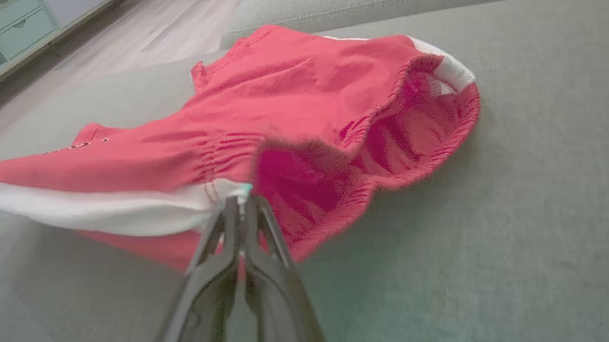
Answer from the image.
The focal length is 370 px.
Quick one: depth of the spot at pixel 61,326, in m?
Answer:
0.209 metres
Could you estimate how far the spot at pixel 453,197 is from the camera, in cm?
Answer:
20.7 centimetres
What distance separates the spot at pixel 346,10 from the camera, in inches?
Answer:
23.3 inches
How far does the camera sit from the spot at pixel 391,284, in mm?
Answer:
182 millimetres
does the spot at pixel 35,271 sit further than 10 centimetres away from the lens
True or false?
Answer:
True
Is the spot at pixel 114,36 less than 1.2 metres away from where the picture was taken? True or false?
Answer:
False
